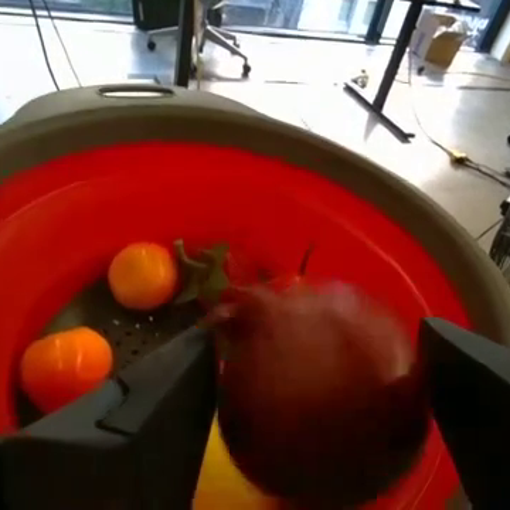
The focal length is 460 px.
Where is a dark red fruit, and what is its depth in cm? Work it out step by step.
Pixel: (319, 369)
Endpoints: (219, 399), (425, 393)
Apparent span = √((425 − 219)² + (399 − 393)²) = 206 px
Physical span ≈ 4.2 cm
Depth = focal length × physical span ÷ apparent span = 460 × 4.2 ÷ 206 = 9.4 cm
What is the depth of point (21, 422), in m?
0.16
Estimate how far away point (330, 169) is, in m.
0.22
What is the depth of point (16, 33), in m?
2.73
